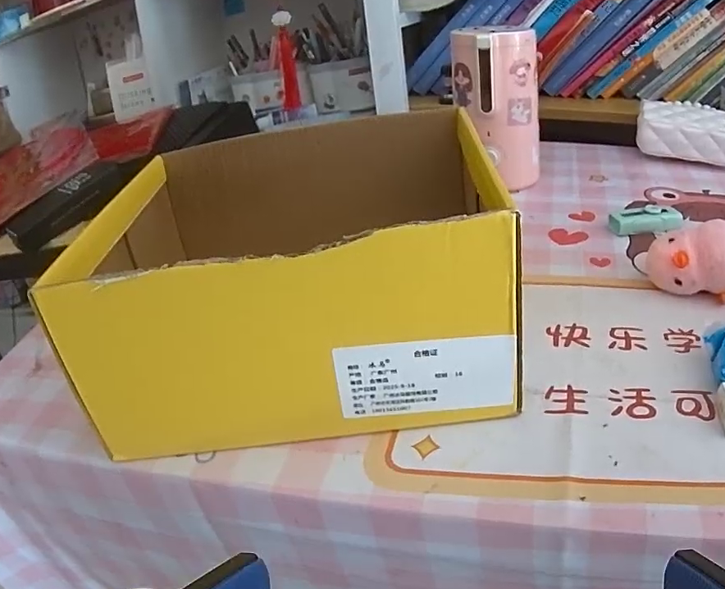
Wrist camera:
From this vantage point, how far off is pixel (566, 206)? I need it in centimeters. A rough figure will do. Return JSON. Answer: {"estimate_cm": 55}
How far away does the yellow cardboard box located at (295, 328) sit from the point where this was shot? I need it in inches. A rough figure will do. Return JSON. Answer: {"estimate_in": 11}
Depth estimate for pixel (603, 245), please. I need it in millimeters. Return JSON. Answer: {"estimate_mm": 472}
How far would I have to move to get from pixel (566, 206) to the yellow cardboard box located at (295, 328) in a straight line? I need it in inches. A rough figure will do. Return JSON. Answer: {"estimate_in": 14}
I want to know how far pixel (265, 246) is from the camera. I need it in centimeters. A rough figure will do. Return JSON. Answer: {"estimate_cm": 51}
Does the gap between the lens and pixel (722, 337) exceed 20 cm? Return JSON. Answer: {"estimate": true}
